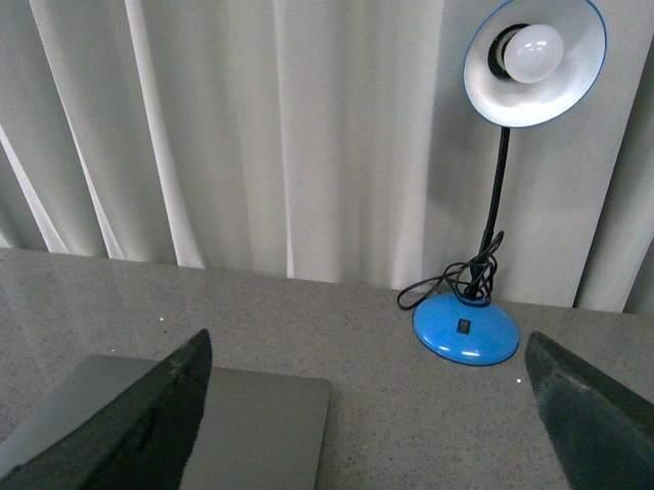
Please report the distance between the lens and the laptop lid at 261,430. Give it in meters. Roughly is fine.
0.41 m

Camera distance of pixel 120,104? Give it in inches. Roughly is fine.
23 in

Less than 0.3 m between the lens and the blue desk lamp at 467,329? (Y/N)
N

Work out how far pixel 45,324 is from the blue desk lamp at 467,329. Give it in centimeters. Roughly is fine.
58 cm

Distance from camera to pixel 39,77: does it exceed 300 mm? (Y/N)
Y

